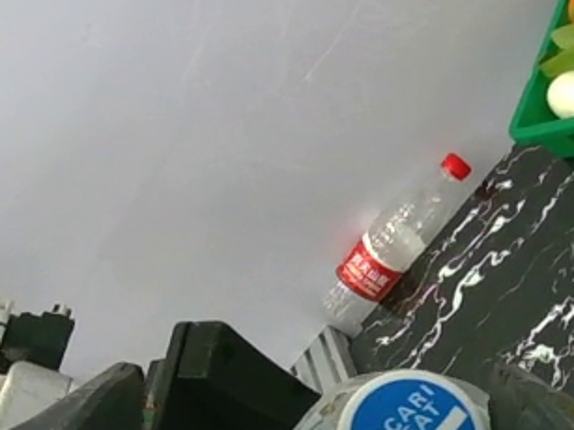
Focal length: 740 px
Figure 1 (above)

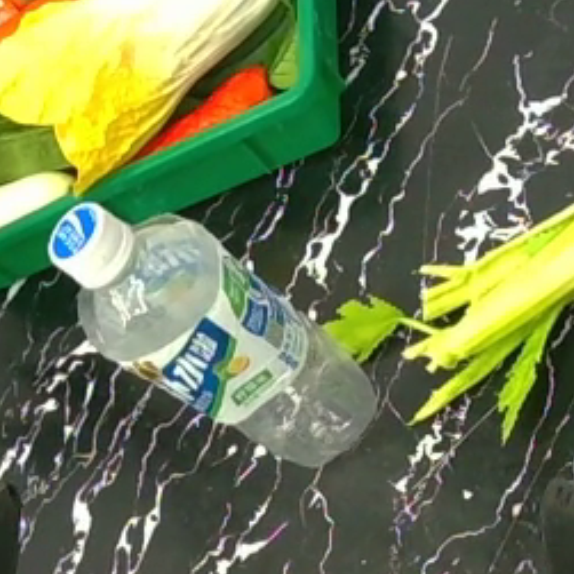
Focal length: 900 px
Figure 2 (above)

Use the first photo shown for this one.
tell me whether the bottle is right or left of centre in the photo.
Right.
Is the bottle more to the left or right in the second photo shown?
Left.
